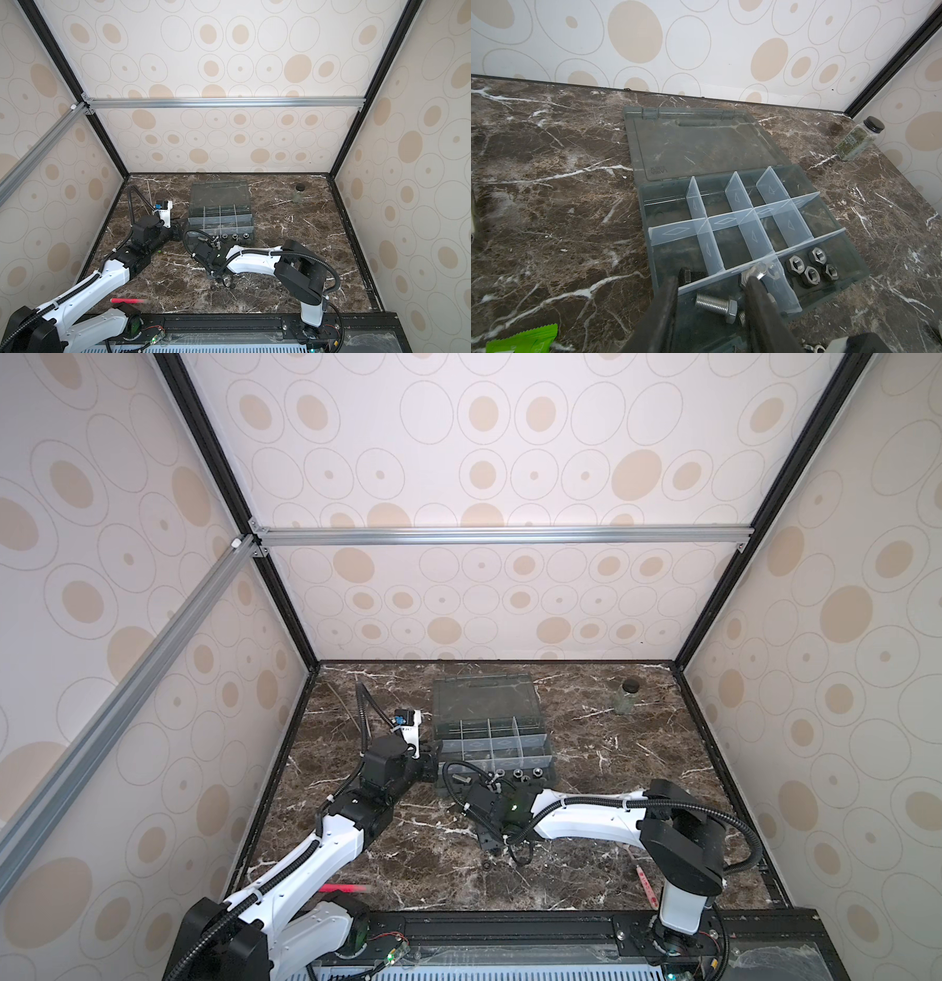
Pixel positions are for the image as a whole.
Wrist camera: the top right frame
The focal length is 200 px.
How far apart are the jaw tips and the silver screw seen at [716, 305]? 0.169 m
